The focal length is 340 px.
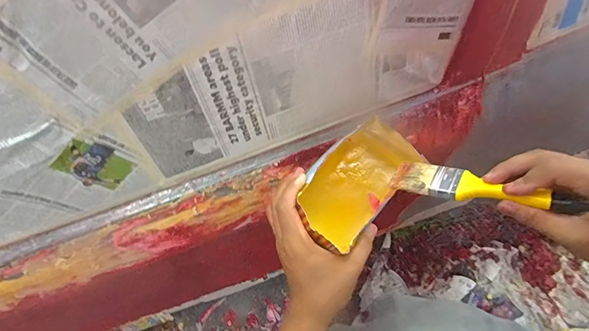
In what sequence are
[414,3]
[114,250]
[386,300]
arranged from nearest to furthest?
[414,3], [114,250], [386,300]

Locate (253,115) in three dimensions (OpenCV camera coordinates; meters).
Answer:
(-0.062, -0.076, 0.510)

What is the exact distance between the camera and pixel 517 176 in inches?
13.75

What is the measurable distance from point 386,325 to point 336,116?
1.057 ft

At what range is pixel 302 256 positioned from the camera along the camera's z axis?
362 millimetres

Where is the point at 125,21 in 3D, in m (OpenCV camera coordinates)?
(-0.189, -0.161, 0.365)

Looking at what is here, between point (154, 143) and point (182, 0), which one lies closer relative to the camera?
point (182, 0)

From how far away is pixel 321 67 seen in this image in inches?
19.18

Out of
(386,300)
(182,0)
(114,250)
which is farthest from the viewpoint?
(386,300)

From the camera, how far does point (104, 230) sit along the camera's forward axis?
1.819 feet

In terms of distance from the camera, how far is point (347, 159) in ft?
1.520

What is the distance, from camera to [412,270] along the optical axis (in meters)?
1.433

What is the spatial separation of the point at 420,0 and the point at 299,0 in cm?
18.1

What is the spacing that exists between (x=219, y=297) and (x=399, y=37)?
1.220 metres

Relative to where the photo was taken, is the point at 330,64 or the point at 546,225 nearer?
the point at 546,225

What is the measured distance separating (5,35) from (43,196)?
0.239 meters

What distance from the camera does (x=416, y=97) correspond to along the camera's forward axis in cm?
59.4

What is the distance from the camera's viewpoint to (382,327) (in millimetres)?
489

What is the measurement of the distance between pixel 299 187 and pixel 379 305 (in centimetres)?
117.5

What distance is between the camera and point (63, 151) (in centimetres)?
43.9

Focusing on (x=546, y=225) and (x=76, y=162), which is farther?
(x=76, y=162)

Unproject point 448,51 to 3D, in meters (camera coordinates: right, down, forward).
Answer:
(0.255, -0.188, 0.556)

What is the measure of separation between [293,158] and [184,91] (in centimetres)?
21.9
